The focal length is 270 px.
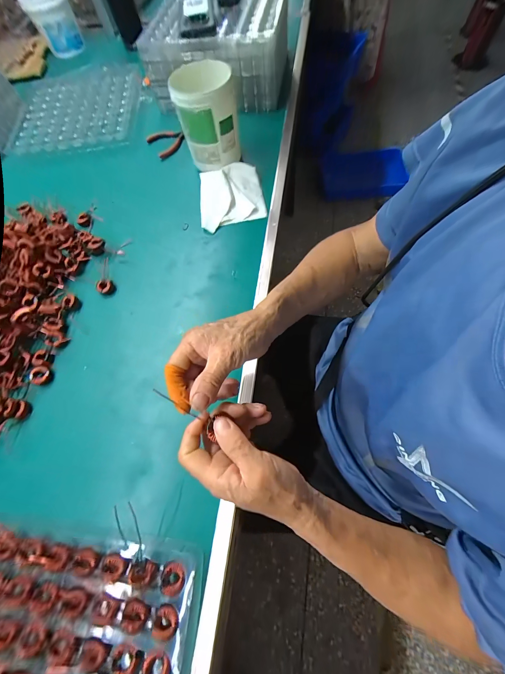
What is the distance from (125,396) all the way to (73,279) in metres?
0.234

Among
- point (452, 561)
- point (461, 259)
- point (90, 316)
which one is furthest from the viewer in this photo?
point (90, 316)

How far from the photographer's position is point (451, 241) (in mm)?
192

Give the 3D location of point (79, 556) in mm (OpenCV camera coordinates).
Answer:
(-190, 240, 299)

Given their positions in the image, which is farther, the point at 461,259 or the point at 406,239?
the point at 406,239

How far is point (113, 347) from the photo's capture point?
41.4 centimetres

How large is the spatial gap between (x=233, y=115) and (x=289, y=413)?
1.878ft

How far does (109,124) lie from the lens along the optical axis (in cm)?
58.8

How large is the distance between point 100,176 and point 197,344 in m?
0.490

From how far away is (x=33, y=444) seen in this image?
36.9cm

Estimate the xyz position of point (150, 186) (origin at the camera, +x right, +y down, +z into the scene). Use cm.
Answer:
(-20.8, -30.5, 53.2)

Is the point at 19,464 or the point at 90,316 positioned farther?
the point at 90,316

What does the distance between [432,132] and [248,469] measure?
36.0 centimetres

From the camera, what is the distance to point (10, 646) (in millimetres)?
278

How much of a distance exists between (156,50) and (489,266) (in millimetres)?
735

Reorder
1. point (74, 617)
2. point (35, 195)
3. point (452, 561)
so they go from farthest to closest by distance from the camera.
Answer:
point (35, 195) > point (74, 617) > point (452, 561)

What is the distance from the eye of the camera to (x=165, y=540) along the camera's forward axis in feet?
0.989

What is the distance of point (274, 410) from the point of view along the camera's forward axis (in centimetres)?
56.7

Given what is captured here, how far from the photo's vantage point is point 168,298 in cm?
43.1

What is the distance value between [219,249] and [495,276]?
1.277ft

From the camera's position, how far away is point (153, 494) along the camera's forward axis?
1.059ft

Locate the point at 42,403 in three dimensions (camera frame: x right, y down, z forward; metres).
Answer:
(-0.304, 0.095, 0.390)
